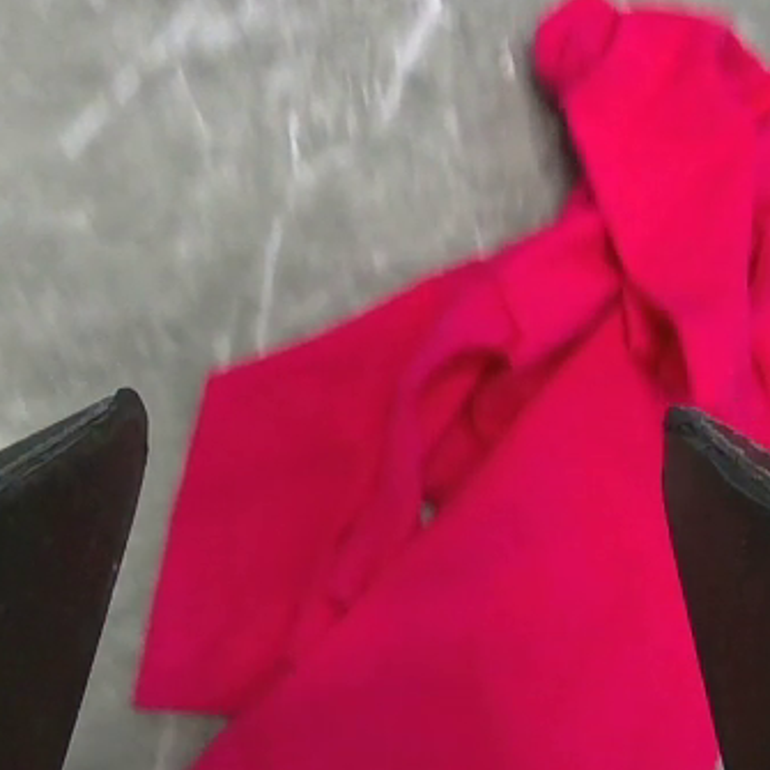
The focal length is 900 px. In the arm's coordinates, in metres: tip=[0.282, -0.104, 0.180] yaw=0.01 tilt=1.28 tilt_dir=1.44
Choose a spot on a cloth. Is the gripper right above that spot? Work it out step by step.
Cloth: at (467, 683)
Where the gripper would land: (201, 535)
Gap right in the picture ~ 0.087 m
Gap up in the picture ~ -0.044 m
Picture right, in the arm's axes = (cos(yaw), sin(yaw)) = (cos(0.01), sin(0.01)) = (1.000, 0.010)
Picture up, in the arm's axes = (-sin(yaw), cos(yaw)) = (-0.010, 1.000)
Move = gap right * picture right + gap up * picture up = 0.087 * (1.000, 0.010) + (-0.044) * (-0.010, 1.000) = (0.087, -0.043) m
Goal = tip + move = (0.282, -0.104) + (0.087, -0.043) = (0.369, -0.147) m
Length of the move = sqrt(0.087**2 + (-0.043)**2) = 0.097 m
Lined up (within 0.02 m)? 0.097 >= 0.02, so no
